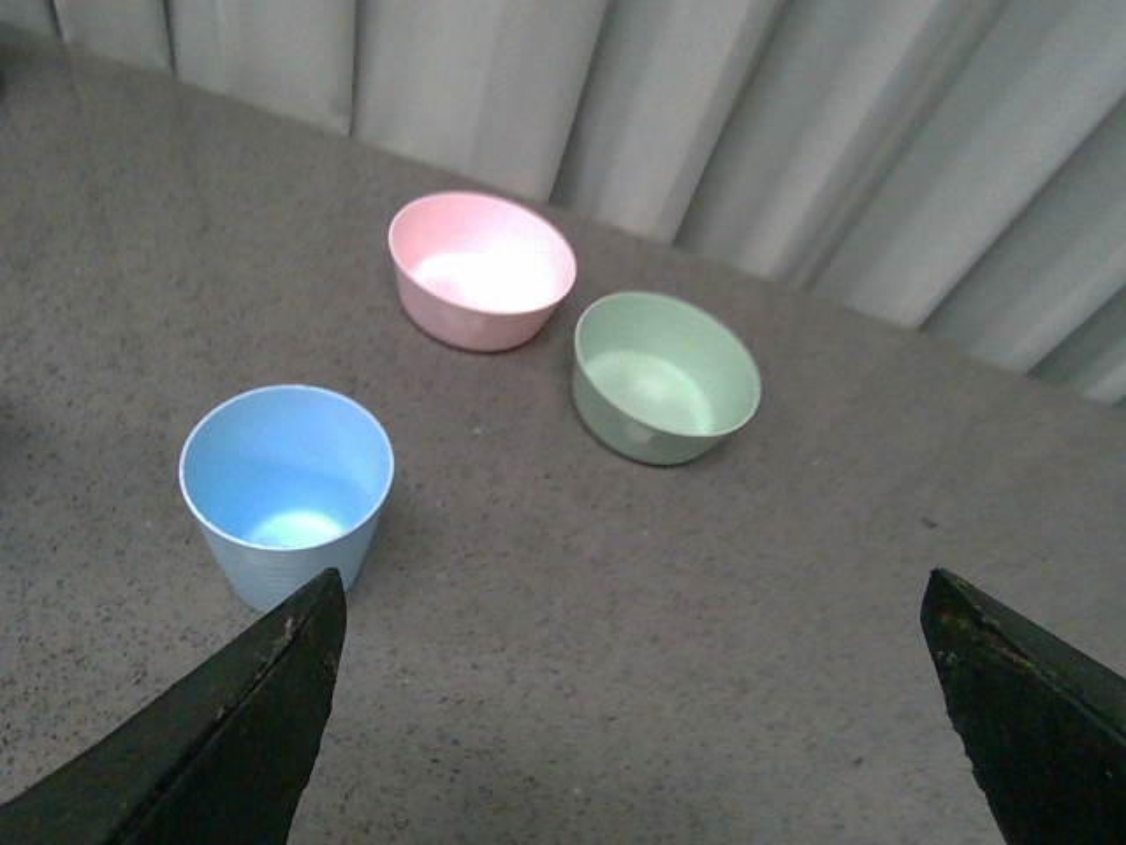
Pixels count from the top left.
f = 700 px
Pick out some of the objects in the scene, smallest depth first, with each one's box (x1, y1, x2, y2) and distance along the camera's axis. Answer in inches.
- light blue cup: [179, 386, 394, 611]; 12.6 in
- green cup: [574, 292, 762, 465]; 18.5 in
- pink cup: [389, 192, 577, 352]; 19.5 in
- white curtain: [0, 0, 1126, 403]; 21.6 in

